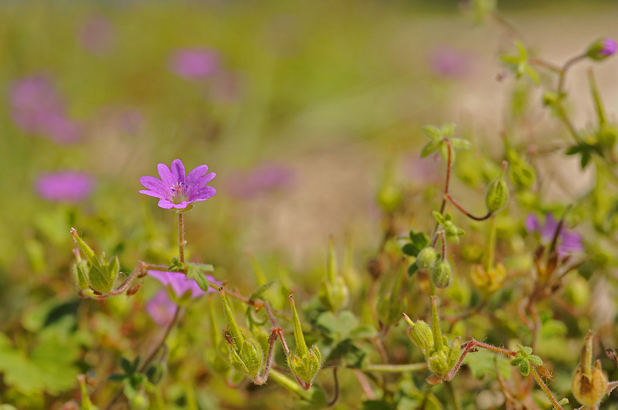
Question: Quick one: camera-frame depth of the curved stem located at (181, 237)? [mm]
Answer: I'd say 125 mm.

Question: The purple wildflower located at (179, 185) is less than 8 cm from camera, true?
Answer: No

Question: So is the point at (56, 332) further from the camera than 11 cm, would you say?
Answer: Yes

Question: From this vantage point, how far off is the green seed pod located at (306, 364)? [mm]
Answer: Its depth is about 123 mm.

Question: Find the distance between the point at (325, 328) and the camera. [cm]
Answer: 13.8 cm from the camera.

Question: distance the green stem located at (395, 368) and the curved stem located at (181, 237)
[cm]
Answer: I get 4.3 cm.

